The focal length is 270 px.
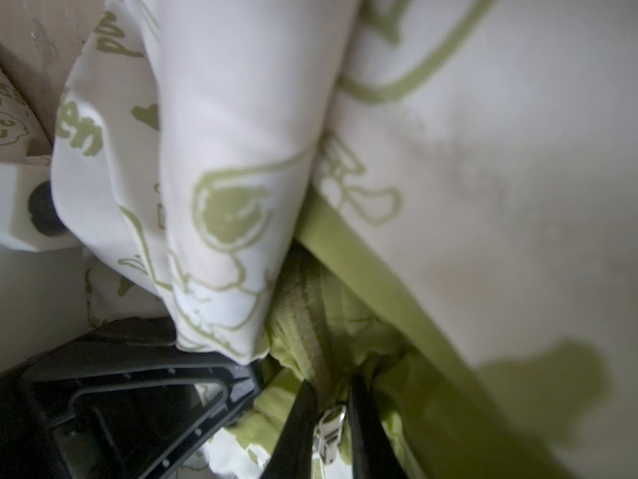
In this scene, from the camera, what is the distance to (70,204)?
10.1cm

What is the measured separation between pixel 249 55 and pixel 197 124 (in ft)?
0.05

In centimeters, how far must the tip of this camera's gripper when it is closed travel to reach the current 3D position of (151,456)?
7.7

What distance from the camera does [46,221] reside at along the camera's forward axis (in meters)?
0.11

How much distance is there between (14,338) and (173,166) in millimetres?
113

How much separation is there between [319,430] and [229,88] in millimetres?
100

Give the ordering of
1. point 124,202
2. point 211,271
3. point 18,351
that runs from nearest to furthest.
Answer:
1. point 211,271
2. point 124,202
3. point 18,351

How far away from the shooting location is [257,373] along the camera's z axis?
0.10 m

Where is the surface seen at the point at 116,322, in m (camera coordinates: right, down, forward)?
(-0.097, 0.037, 0.134)

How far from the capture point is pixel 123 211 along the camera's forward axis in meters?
0.09

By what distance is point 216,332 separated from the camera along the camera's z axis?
0.259 feet

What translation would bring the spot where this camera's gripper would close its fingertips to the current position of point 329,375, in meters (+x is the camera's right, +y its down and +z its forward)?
(-0.001, -0.007, -0.003)

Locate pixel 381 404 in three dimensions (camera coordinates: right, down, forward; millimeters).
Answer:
(19, 47, 81)

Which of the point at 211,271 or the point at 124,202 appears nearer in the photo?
the point at 211,271

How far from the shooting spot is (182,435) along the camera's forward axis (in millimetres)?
108

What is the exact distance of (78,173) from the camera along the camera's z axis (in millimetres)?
97

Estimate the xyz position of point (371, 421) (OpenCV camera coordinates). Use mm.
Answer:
(15, 47, 74)

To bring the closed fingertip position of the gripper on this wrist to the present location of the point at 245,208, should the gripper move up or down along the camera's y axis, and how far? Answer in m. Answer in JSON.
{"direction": "up", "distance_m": 0.056}

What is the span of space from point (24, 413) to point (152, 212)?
0.248 ft

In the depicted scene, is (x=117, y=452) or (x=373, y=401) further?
(x=117, y=452)

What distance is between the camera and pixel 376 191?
0.05m

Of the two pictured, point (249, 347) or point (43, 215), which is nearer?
point (249, 347)

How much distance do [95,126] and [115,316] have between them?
0.300 ft

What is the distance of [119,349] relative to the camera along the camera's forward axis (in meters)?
0.11

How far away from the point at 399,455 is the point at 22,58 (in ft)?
1.02

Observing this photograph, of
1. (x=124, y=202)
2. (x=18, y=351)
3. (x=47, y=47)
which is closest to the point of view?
(x=124, y=202)

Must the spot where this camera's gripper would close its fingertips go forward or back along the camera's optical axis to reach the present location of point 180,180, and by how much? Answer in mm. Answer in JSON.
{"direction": "back", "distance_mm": 38}
